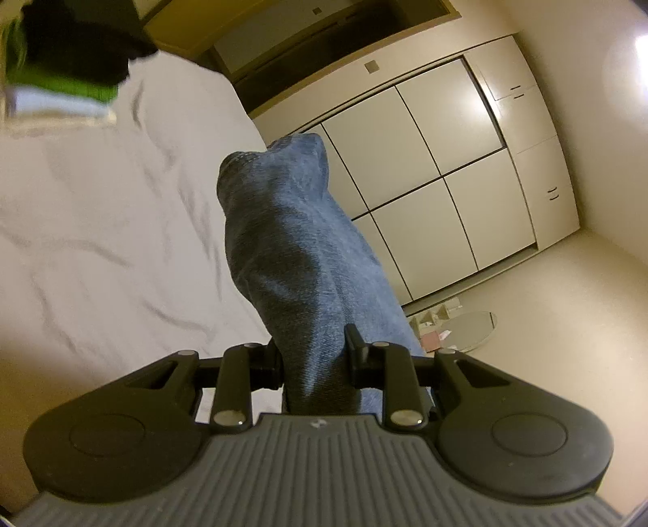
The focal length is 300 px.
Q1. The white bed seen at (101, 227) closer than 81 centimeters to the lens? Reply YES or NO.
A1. YES

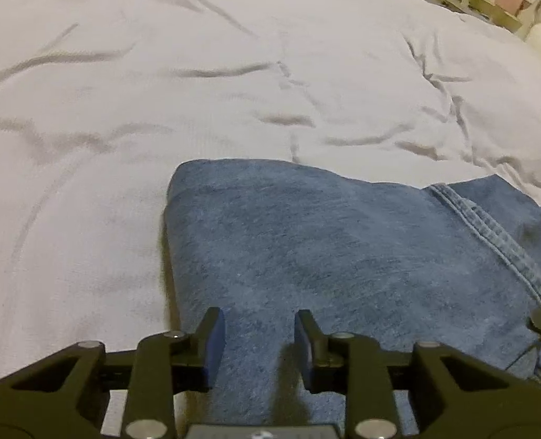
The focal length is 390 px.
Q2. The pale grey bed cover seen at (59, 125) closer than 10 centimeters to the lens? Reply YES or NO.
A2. NO

